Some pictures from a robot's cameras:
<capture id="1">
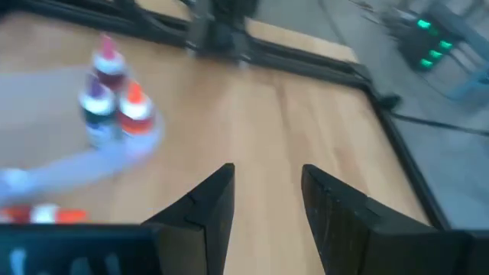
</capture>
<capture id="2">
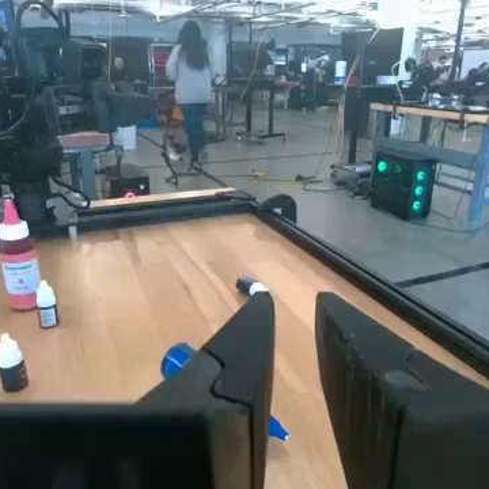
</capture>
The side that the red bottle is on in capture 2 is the left.
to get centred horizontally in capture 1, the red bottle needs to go right.
